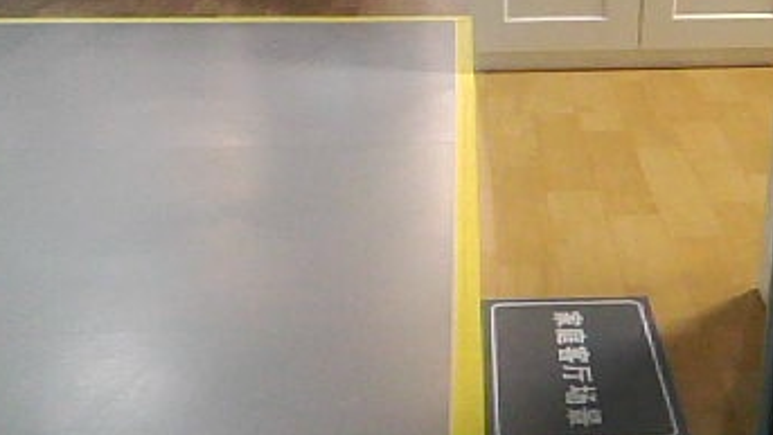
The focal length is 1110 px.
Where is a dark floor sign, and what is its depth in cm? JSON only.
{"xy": [580, 370], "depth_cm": 183.7}
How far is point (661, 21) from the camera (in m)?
3.364
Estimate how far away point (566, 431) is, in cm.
168.8
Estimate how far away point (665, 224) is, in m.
2.338
